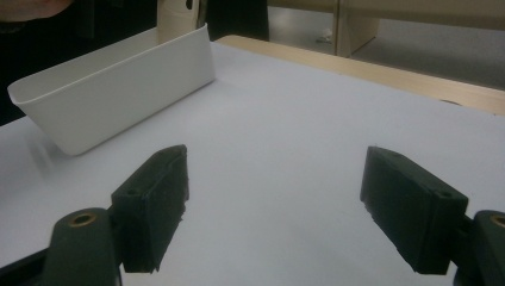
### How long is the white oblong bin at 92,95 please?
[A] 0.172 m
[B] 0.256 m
[B]

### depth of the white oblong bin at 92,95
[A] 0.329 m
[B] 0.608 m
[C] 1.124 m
[A]

